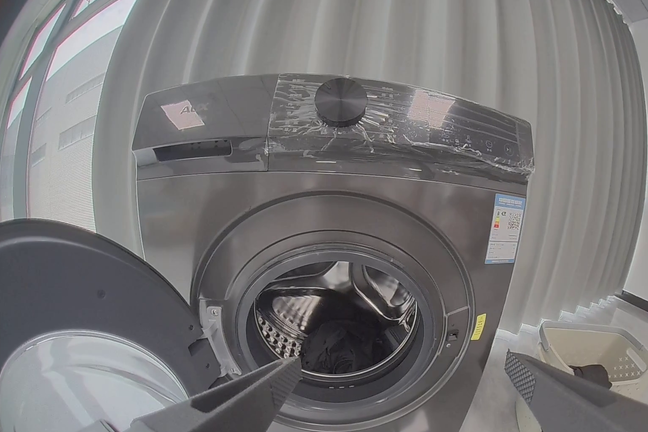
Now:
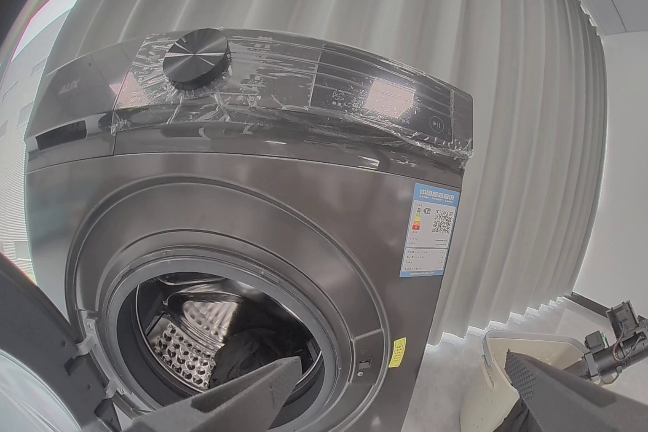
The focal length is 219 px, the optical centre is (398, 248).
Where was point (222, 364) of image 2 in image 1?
[313, 349]
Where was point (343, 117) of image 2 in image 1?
[450, 150]
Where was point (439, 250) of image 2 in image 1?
[512, 243]
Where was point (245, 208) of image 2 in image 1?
[382, 214]
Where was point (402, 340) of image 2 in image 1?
[483, 316]
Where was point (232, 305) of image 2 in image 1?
[315, 299]
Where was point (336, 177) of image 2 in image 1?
[445, 191]
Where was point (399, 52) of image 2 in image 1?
[449, 71]
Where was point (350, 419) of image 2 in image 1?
[433, 389]
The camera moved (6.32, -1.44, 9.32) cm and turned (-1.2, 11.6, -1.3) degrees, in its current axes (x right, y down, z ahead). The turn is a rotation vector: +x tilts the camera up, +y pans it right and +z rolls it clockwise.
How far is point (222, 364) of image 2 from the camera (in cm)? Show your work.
In image 1: (313, 349)
Lens distortion: too large to triangulate
Depth by eye ≈ 36.1 cm
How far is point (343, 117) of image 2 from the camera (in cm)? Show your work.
In image 1: (450, 150)
Lens distortion: too large to triangulate
Depth by eye ≈ 17.0 cm
